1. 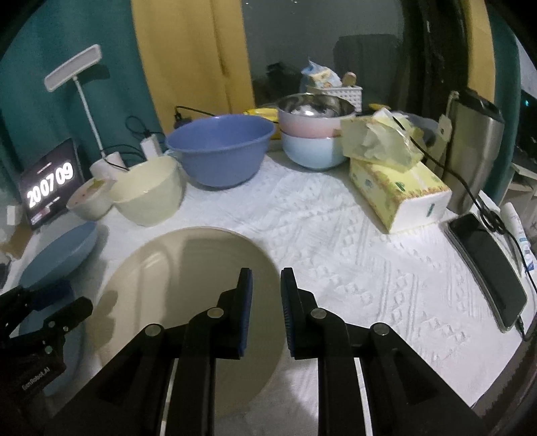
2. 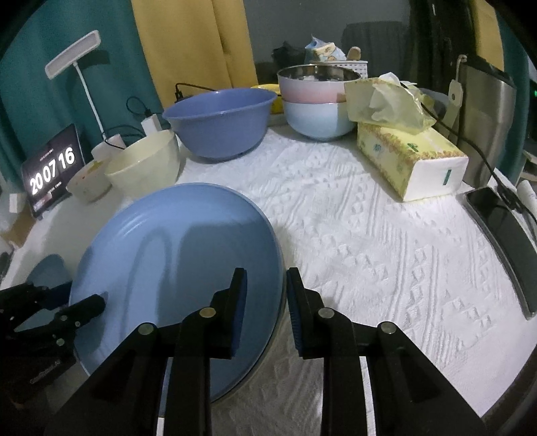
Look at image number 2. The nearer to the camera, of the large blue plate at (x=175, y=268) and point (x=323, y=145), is the large blue plate at (x=175, y=268).
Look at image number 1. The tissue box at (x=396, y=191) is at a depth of 17.7cm.
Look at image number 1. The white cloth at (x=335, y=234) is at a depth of 21.7cm.
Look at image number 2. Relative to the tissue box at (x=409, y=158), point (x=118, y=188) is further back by 8.5cm.
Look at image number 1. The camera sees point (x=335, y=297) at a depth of 16.5cm.
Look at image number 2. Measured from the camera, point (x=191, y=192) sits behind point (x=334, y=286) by 5.7cm.
